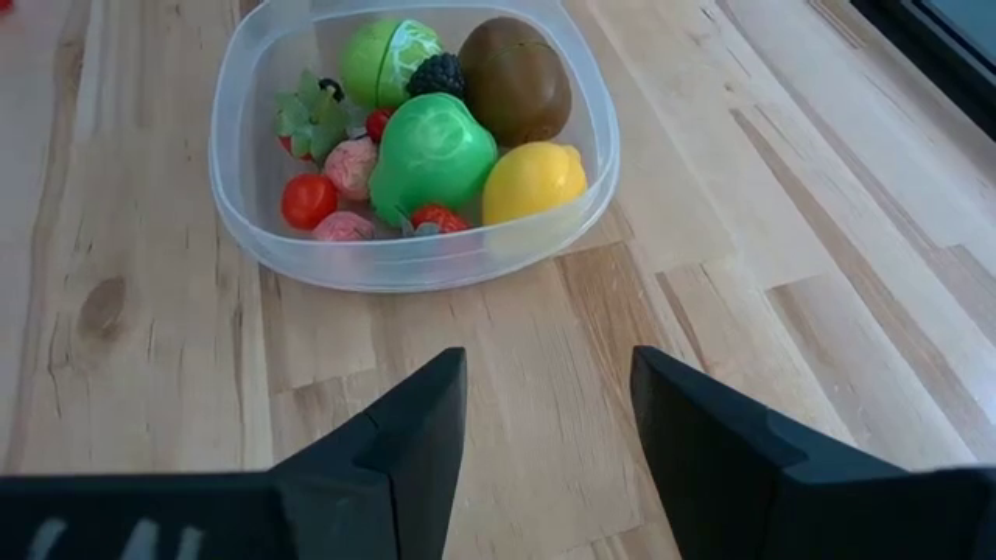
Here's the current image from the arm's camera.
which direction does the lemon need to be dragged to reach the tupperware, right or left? left
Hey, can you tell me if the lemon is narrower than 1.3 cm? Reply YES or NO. NO.
